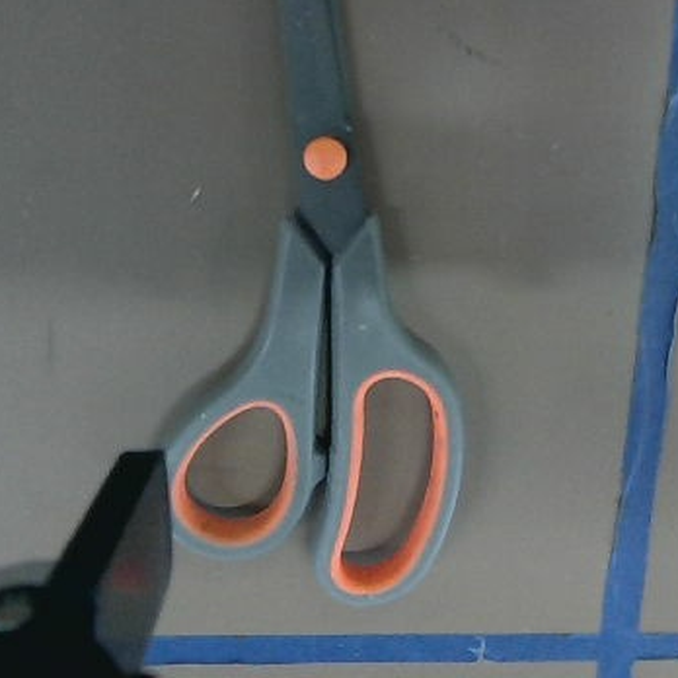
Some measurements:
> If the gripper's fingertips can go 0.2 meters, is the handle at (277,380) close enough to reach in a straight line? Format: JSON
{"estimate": true}
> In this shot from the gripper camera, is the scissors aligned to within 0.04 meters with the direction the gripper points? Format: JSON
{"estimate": true}
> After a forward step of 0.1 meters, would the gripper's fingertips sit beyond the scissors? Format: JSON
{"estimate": true}
